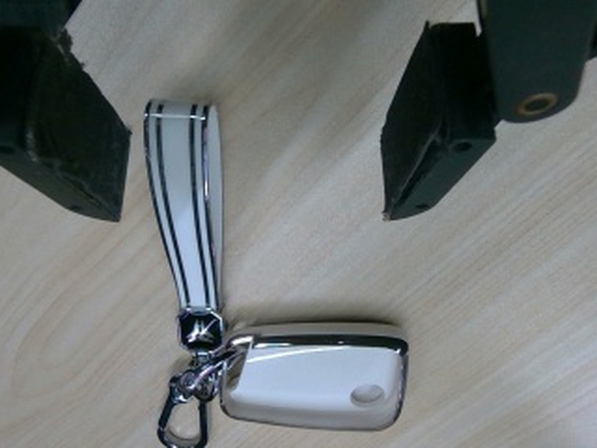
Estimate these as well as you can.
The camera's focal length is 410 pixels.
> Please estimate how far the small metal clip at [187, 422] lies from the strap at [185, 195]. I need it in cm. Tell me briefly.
The distance is about 11.1 cm.
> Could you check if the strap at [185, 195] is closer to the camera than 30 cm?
yes
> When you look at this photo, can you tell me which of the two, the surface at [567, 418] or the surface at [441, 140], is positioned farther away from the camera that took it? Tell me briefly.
The surface at [567, 418].
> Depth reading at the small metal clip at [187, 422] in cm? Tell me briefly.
It's about 17.1 cm away.
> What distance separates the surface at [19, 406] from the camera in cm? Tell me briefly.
17.1 cm or so.
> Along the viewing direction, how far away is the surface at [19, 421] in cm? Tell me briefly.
Roughly 17.4 cm from the viewpoint.
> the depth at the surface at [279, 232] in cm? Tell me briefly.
Close to 14.0 cm.
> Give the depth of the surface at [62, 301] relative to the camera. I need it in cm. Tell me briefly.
The camera is 15.1 cm from the surface at [62, 301].
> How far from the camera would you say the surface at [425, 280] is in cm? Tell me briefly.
The camera is 14.5 cm from the surface at [425, 280].
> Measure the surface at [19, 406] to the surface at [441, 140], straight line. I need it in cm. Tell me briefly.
~20.1 cm
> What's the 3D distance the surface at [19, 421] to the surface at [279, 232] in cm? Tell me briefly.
About 14.8 cm apart.
